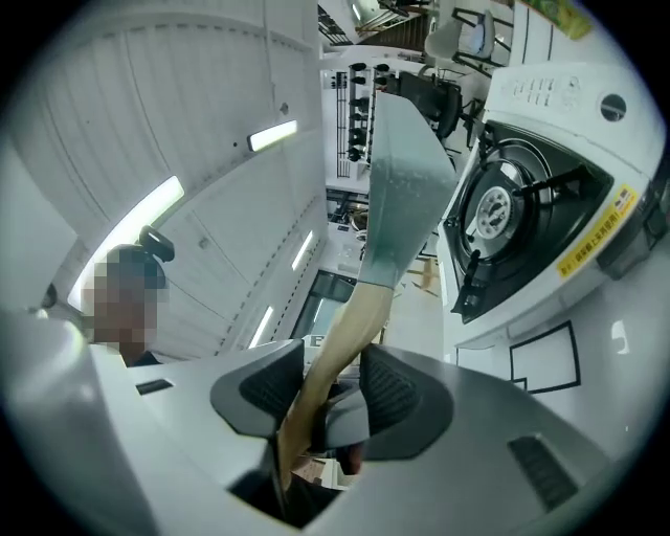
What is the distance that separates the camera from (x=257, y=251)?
277.0cm

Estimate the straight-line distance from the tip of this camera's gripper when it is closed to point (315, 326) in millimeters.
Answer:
4728

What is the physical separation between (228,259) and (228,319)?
1077 mm

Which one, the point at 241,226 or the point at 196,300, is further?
the point at 241,226

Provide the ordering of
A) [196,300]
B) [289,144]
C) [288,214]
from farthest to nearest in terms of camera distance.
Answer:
[288,214] > [289,144] > [196,300]

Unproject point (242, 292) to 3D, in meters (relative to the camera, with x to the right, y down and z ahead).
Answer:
(-1.677, 0.441, 2.602)

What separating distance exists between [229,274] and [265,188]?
1580mm

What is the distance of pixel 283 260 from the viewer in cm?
339.8

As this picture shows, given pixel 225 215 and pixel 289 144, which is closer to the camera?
pixel 225 215

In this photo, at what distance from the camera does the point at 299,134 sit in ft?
8.633

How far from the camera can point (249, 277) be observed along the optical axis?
273.1 centimetres

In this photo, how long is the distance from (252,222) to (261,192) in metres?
0.544

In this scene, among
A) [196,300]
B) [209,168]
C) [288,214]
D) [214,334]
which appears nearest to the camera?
[209,168]

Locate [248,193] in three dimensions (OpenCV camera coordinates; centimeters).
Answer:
(-135.1, -117.1, 215.5)

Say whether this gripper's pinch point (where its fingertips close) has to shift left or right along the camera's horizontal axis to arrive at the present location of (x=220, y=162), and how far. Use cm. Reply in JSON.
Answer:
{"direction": "left", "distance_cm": 143.2}

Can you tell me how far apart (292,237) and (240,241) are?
5.115ft

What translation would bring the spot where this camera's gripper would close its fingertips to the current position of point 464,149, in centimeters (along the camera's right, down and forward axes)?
(175.9, -167.3, 137.9)

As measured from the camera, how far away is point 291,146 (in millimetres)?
2687

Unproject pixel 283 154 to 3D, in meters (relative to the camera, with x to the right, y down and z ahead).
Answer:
(-0.996, -2.174, 2.563)

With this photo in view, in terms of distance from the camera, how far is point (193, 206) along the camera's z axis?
1248mm

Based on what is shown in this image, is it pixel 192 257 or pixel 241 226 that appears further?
pixel 241 226

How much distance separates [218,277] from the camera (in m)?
2.013

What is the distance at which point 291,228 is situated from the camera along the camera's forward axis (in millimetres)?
3761

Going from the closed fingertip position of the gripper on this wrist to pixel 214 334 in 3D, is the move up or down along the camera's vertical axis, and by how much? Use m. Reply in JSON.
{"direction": "down", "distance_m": 1.007}

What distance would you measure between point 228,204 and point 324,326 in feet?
12.592

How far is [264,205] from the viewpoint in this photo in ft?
8.523

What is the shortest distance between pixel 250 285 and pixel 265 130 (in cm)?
255.0
